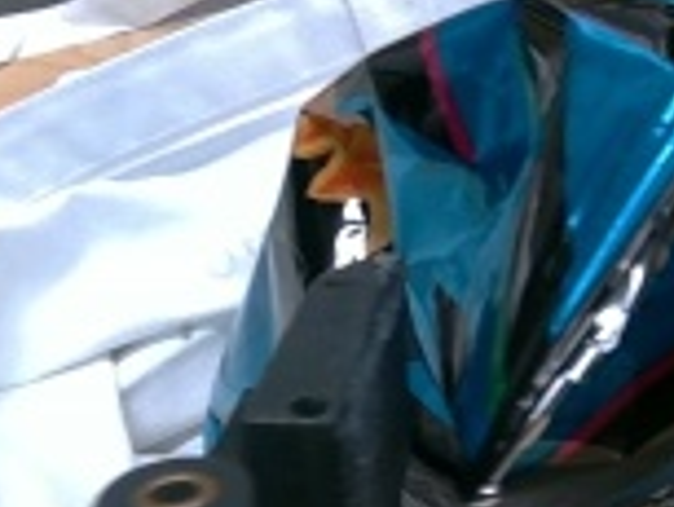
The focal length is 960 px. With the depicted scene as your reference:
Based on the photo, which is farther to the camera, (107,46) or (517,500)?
(107,46)

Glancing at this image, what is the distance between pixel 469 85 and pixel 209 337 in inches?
7.13

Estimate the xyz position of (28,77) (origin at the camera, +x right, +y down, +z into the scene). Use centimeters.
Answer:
(-12.2, -7.1, 41.1)

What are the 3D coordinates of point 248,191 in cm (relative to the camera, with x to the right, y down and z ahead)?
(-2.5, -1.8, 29.3)

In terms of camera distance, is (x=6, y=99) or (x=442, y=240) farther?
(x=6, y=99)

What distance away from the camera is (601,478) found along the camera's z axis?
10.1 cm

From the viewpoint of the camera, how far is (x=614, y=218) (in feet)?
0.274

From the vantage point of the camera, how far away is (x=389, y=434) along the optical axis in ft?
0.293

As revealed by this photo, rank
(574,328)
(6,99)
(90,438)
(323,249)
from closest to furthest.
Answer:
1. (574,328)
2. (323,249)
3. (90,438)
4. (6,99)

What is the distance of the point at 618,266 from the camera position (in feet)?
0.276

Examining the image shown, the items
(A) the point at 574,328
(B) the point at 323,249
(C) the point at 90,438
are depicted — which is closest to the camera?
(A) the point at 574,328

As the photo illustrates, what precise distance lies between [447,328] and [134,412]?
184mm

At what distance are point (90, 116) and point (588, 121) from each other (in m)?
0.215

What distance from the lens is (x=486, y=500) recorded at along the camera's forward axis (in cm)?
9.6

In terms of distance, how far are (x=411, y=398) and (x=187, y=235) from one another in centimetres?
19.5

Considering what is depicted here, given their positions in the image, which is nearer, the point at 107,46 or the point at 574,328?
the point at 574,328

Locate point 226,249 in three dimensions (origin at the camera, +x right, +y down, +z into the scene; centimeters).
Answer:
(-3.0, -0.1, 28.4)

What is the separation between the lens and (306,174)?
0.467ft

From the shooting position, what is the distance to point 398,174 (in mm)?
116

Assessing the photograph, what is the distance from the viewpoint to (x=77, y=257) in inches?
10.83

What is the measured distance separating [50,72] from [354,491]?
368mm

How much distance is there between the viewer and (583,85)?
9.0 cm
